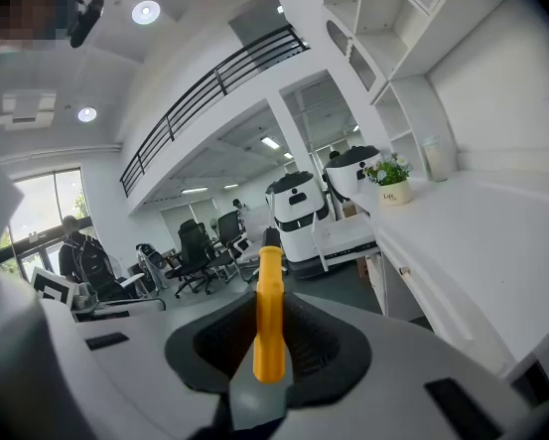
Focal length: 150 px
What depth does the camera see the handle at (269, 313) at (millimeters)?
97mm.
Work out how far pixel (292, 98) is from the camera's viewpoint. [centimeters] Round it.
245cm.
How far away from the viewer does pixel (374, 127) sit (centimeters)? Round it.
125cm.
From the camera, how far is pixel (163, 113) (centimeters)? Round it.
261cm.
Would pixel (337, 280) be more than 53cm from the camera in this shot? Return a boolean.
True
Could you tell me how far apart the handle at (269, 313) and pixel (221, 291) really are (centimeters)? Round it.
226cm.
